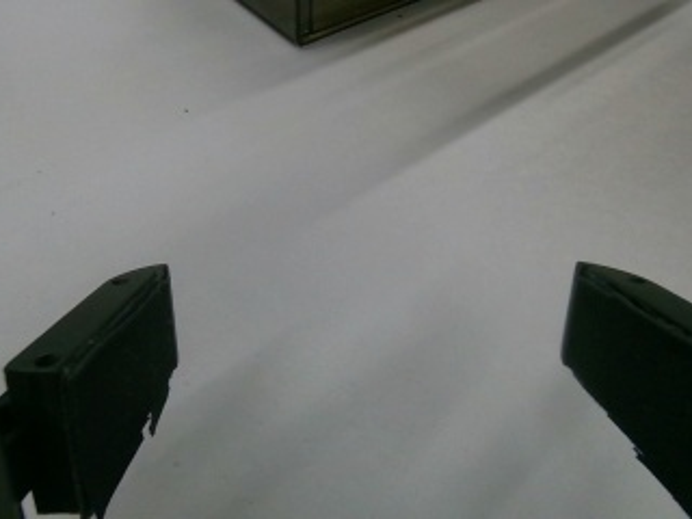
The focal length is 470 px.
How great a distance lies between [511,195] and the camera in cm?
17.0

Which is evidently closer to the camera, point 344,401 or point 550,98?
point 344,401

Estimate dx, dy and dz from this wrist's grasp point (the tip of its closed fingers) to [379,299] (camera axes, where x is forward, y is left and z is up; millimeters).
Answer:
(28, -6, -5)

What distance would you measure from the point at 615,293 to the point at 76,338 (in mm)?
80

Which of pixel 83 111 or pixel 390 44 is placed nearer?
pixel 83 111

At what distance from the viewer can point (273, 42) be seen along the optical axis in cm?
21.8

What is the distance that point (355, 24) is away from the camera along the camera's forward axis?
0.230m

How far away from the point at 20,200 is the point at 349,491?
0.462 ft

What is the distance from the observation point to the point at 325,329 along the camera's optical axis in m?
0.133

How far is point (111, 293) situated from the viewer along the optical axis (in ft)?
0.247

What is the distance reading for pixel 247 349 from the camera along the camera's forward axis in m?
0.128

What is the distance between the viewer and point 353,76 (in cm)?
20.6

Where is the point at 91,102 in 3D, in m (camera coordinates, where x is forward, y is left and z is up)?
(0.184, 0.104, 0.064)

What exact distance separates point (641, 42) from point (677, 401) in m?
0.240

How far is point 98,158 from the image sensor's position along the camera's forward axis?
16.6 centimetres

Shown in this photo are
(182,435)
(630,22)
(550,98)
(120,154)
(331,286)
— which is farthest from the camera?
(630,22)

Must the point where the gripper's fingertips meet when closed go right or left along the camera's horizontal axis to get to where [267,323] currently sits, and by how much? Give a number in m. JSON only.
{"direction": "left", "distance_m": 0.027}

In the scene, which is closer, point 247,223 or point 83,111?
point 247,223

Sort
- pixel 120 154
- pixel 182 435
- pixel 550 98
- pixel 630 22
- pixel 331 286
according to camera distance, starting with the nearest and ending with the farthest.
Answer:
pixel 182 435, pixel 331 286, pixel 120 154, pixel 550 98, pixel 630 22

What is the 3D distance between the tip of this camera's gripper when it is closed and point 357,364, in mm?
27

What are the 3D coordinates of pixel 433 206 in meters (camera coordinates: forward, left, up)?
(0.164, -0.030, 0.018)

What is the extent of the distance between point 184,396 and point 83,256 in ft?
0.193

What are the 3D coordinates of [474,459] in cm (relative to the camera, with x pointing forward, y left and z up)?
(11.6, -3.1, -4.9)

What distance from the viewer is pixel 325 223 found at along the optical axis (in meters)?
0.156

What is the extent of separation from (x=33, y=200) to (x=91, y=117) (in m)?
0.045

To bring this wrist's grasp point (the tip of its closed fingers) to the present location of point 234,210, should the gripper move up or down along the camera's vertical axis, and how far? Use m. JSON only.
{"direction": "up", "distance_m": 0.023}

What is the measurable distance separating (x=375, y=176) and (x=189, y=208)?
0.066 m
